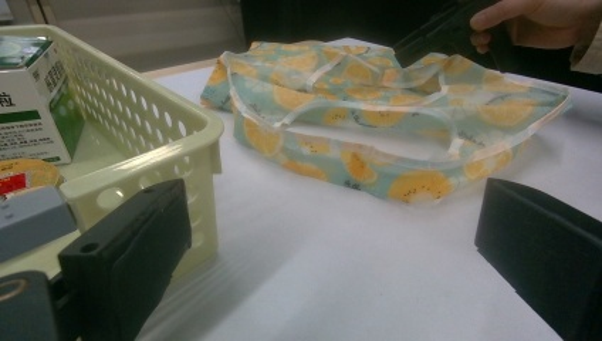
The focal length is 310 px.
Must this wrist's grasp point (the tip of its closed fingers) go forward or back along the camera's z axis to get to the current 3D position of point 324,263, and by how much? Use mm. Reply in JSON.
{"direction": "forward", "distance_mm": 68}

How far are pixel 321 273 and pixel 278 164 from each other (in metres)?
0.110

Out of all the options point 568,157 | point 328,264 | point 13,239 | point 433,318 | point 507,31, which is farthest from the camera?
point 507,31

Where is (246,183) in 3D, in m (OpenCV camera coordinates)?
(-0.042, 0.010, 0.238)

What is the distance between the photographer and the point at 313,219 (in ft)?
0.688

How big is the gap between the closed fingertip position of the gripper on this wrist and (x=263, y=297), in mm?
81

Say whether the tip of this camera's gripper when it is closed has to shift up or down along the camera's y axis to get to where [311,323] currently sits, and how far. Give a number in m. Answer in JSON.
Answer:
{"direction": "down", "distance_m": 0.068}

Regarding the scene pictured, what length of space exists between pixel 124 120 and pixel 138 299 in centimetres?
19.3

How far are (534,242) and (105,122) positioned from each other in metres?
0.294

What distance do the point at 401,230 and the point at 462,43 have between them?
10.96 inches

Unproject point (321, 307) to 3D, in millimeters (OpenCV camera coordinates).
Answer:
(10, 70, 158)

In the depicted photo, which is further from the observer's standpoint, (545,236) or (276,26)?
(276,26)

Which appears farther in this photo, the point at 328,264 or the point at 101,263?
the point at 328,264

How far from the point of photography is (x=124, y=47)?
136.8 centimetres

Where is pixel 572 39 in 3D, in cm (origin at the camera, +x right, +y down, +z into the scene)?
(28.9, -14.0, 32.6)

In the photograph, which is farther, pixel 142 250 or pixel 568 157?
pixel 568 157

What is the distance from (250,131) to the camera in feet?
0.876

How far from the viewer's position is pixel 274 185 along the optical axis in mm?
238

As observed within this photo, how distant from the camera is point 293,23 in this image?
139.2 centimetres

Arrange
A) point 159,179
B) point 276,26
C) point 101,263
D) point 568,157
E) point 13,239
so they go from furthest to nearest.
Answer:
point 276,26 → point 568,157 → point 159,179 → point 13,239 → point 101,263

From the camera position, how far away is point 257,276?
0.172m

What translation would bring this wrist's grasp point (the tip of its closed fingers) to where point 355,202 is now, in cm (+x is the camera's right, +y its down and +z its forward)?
(3.0, 1.6, 11.3)

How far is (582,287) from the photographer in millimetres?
61

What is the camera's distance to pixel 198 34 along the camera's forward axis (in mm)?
1605

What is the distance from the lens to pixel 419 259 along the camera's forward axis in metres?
0.187

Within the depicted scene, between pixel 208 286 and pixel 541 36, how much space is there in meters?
0.422

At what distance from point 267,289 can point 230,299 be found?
0.78 inches
